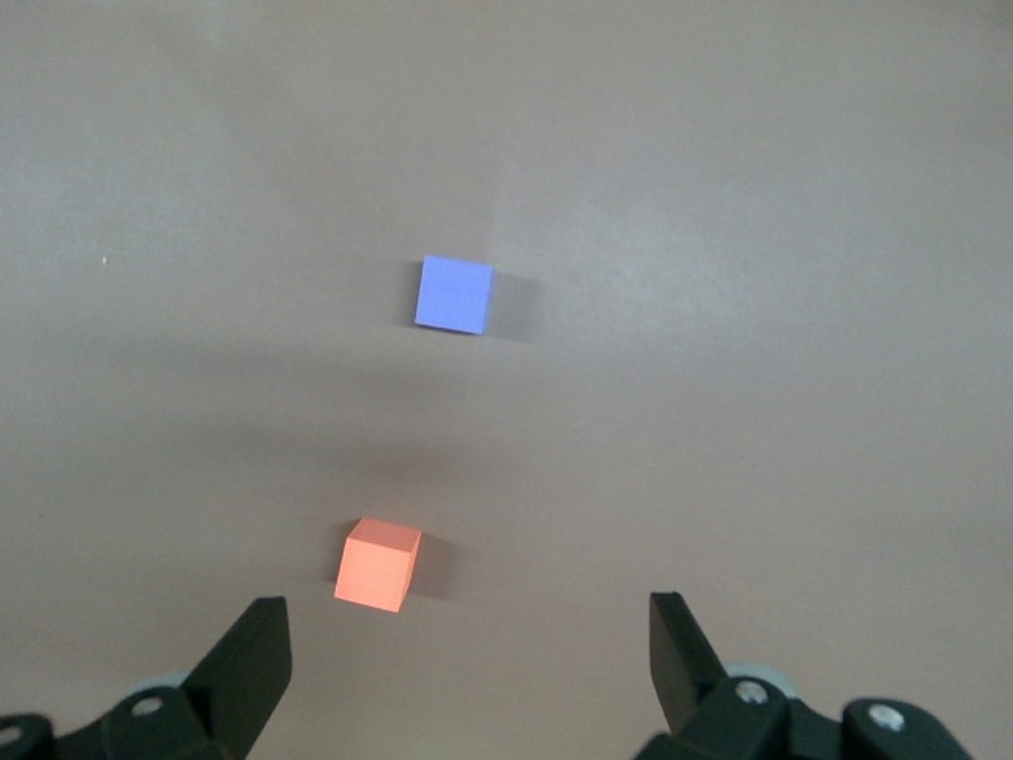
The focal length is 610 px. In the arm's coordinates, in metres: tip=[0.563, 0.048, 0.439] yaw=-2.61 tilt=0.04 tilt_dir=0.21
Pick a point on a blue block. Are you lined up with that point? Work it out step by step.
Blue block: pixel (455, 292)
Spot straight below the gripper: (513, 396)
Error right in the picture ≈ -0.048 m
Error up in the picture ≈ 0.100 m
Picture right, in the arm's axes = (cos(yaw), sin(yaw)) = (cos(-2.61), sin(-2.61)) = (-0.862, -0.507)
Picture up, in the arm's axes = (-sin(yaw), cos(yaw)) = (0.507, -0.862)
Move = error right × picture right + error up × picture up = -0.048 × (-0.862, -0.507) + 0.100 × (0.507, -0.862) = (0.092, -0.062) m
Goal = tip + move = (0.563, 0.048) + (0.092, -0.062) = (0.655, -0.014) m
Length of the move = √(0.092² + (-0.062)²) = 0.111 m
Lined up (within 0.02 m)? 0.111 ≥ 0.02, so no
